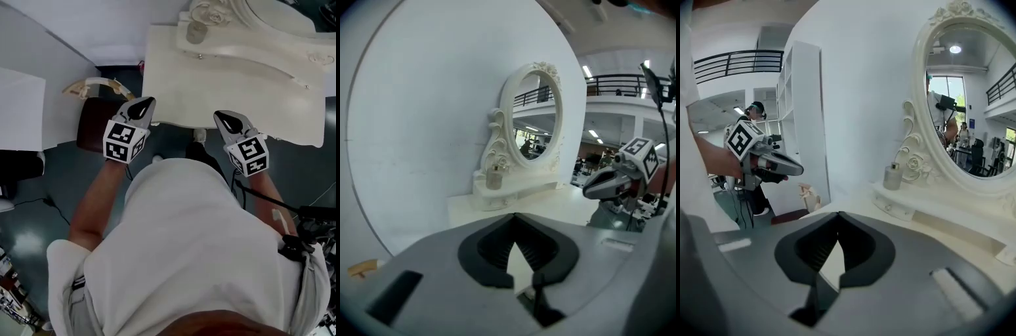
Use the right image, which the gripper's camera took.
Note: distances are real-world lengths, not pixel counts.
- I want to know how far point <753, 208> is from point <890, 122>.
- It's about 186.3 cm.
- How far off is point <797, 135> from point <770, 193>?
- Close to 56.0 cm.
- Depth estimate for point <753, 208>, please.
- Somewhere near 101.2 cm.
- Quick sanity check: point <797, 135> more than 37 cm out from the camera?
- yes
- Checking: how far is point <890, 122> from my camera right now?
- Close to 44.8 cm.
